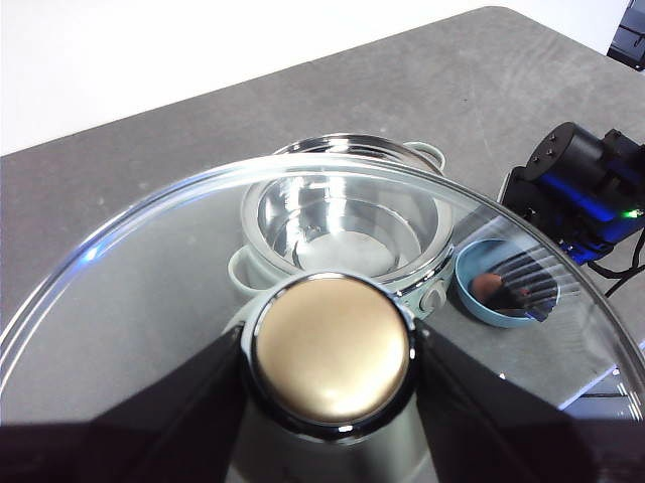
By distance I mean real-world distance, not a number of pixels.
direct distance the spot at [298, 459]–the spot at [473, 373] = 2 inches.
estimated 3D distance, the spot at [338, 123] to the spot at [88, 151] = 17 inches.
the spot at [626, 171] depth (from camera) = 15 inches.
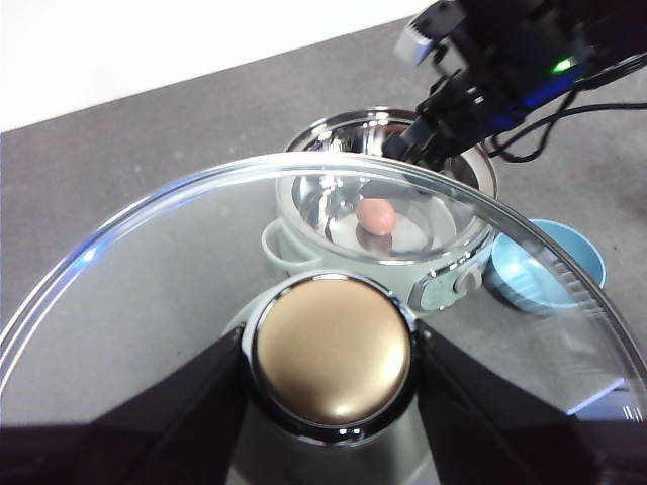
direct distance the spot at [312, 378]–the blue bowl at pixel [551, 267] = 4 inches.
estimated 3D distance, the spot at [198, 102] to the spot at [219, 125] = 3 inches.
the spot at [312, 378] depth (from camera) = 4 inches.
